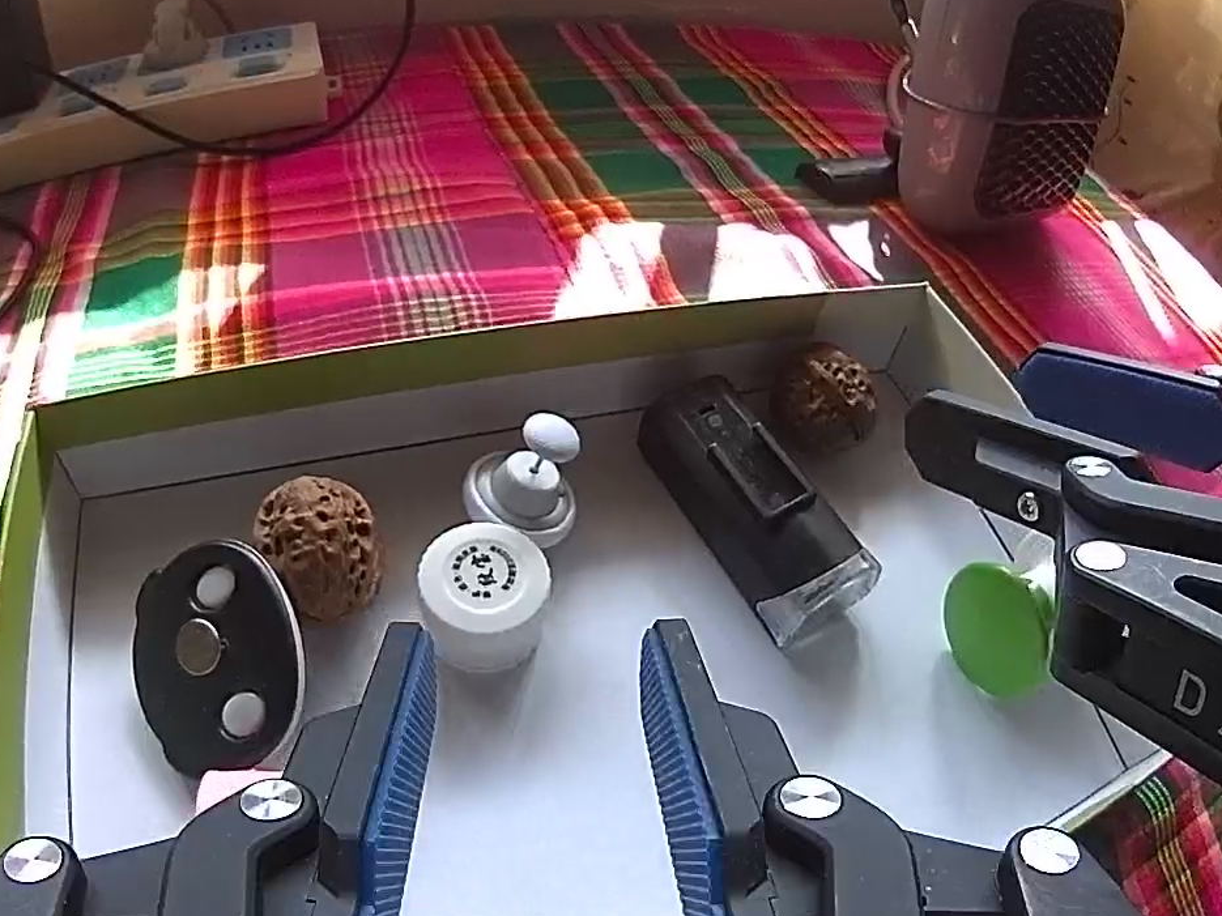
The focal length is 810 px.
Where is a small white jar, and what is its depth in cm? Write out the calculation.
Location: (481, 593)
Edge pixels: (484, 522), (484, 676)
Size in pixels = 676 - 522 = 154 px
Physical size: about 3.2 cm
Depth = focal length * physical size / size in pixels = 810 * 3.2 / 154 = 16.8 cm
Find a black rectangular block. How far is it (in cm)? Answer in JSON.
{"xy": [753, 508], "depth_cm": 17.2}
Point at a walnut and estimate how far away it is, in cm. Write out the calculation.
Location: (318, 529)
Edge pixels: (283, 482), (368, 606)
Size in pixels = sqrt((368 - 283)^2 + (606 - 482)^2) = 150 px
Physical size: about 3.0 cm
Depth = focal length * physical size / size in pixels = 810 * 3.0 / 150 = 16.2 cm
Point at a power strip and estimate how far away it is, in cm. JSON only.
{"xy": [92, 113], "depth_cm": 28.8}
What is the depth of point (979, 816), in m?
0.143
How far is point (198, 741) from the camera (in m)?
0.137
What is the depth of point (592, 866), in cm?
13.8
